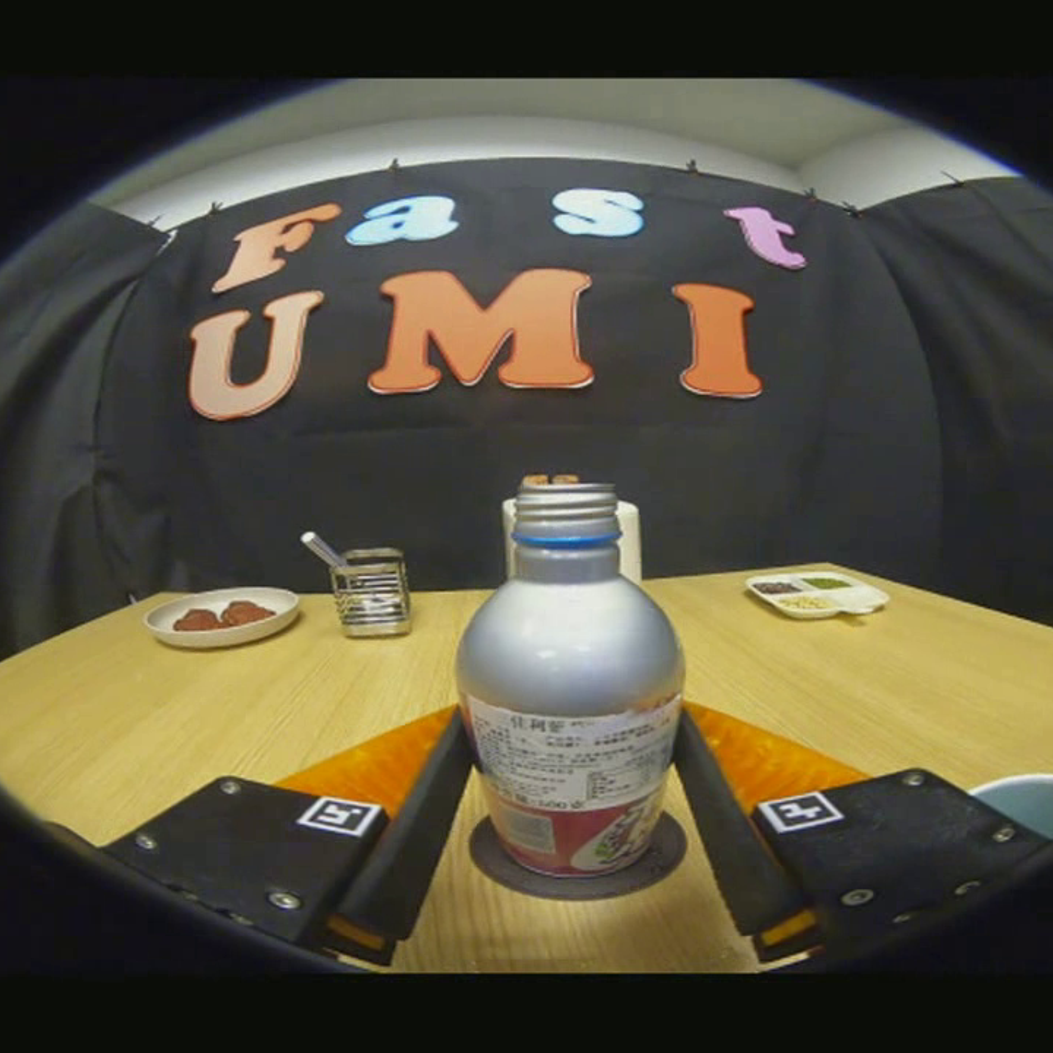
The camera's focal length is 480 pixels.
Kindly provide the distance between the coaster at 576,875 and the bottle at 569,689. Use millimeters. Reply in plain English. The direct distance between the coaster at 576,875 and the bottle at 569,689 works out to 94mm.
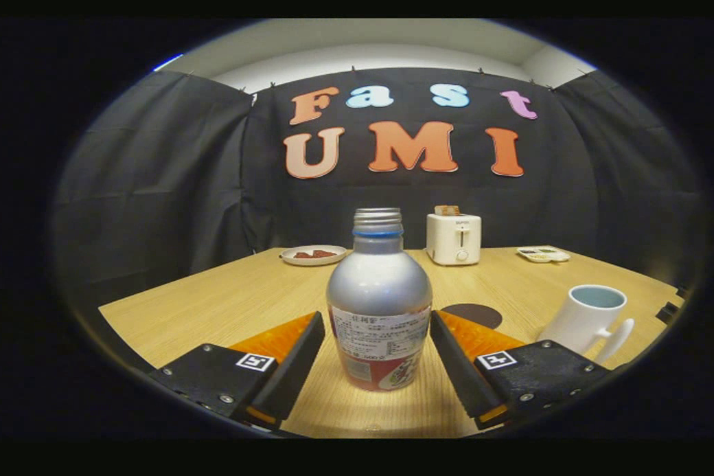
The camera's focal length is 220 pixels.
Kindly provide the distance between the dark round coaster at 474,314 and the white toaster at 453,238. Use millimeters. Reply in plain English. The direct distance between the dark round coaster at 474,314 and the white toaster at 453,238 works out to 285mm.
